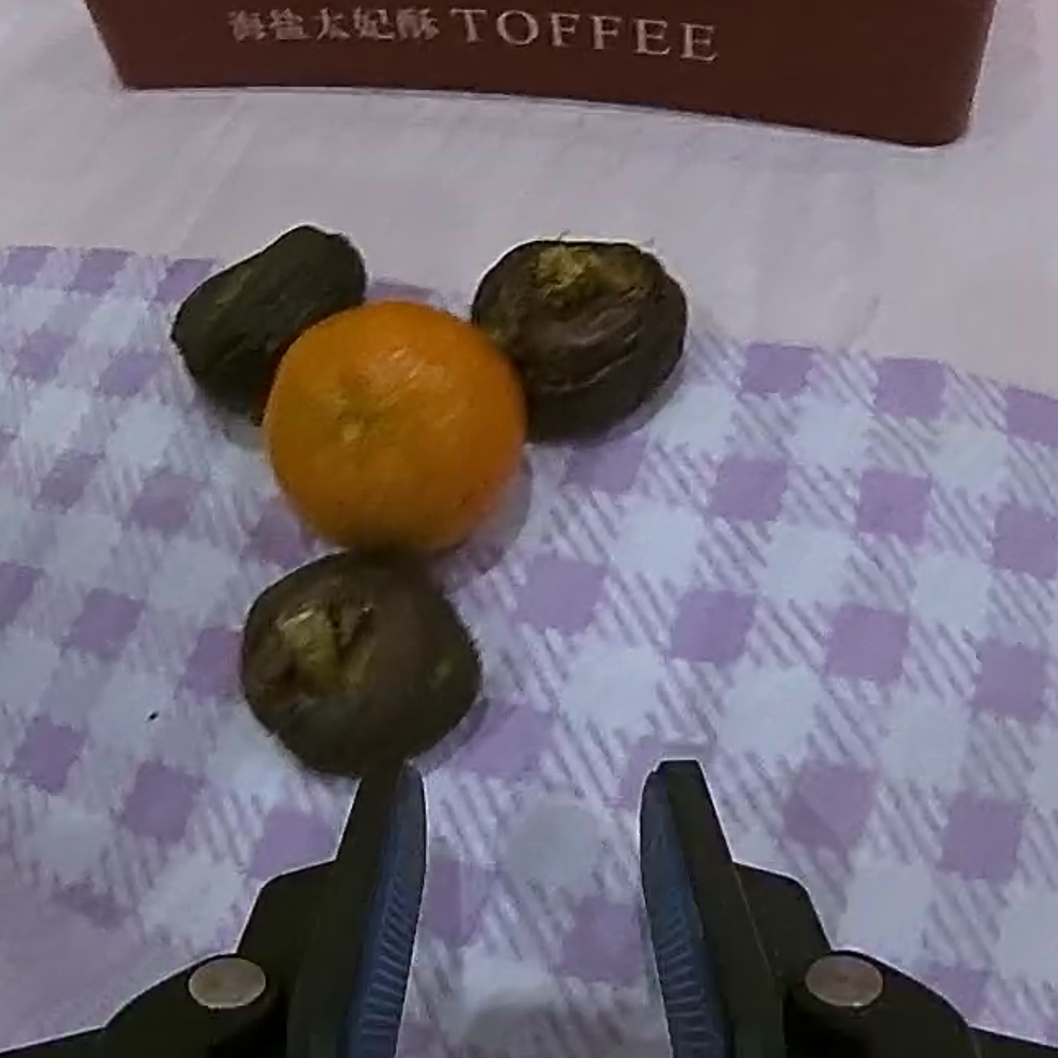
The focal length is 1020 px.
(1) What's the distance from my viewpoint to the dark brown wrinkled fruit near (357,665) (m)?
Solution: I'd say 0.142 m.
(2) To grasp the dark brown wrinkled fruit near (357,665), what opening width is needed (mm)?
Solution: It measures about 33 mm.
